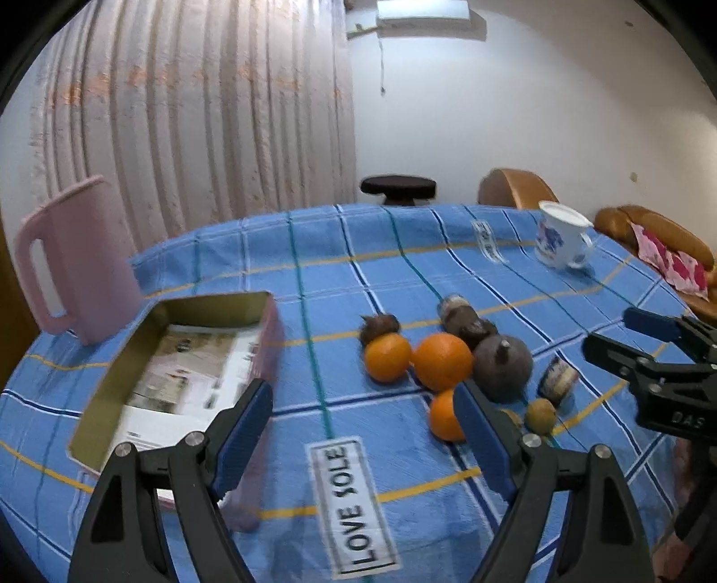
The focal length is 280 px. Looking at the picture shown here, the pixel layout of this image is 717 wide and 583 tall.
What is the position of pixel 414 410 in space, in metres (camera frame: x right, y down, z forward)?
(0.040, 0.075, 0.194)

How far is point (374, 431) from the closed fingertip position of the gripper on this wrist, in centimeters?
7.2

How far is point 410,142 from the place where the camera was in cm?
220.1

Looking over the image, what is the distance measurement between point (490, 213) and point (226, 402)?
496mm

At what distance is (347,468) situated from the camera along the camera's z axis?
0.156 m

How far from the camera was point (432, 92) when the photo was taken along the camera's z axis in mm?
1861

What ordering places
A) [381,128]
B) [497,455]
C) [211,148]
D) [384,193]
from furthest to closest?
[381,128] > [384,193] > [211,148] > [497,455]

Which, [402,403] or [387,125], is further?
[387,125]

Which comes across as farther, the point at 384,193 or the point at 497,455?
the point at 384,193

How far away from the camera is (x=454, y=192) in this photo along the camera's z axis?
94.13 inches

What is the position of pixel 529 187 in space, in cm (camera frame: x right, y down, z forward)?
(89.5, -65.0, 116.3)

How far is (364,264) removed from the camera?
389 mm

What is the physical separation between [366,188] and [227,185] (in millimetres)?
1150

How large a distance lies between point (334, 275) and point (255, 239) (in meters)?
0.143

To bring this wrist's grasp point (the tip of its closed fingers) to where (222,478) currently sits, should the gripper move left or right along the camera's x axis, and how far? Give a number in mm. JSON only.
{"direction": "left", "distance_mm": 40}

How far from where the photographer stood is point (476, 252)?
0.418m

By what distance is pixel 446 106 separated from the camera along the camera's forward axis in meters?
1.921

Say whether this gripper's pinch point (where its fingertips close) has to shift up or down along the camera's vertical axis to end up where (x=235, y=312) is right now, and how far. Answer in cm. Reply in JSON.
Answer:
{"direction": "up", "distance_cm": 3.2}

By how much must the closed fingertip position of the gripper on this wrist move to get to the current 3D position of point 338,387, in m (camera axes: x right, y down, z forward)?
(-0.018, 0.028, 0.084)

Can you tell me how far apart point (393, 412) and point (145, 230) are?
3.577ft

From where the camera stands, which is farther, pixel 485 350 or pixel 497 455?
pixel 485 350

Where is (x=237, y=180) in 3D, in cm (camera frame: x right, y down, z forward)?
(-63.1, -65.7, 119.9)

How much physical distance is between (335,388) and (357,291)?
14.6 centimetres

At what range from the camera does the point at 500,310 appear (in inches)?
11.53

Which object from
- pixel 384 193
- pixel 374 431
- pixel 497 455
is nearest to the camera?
pixel 497 455

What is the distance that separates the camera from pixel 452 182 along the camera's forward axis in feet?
7.679

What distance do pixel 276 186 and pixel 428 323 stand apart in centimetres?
151.5
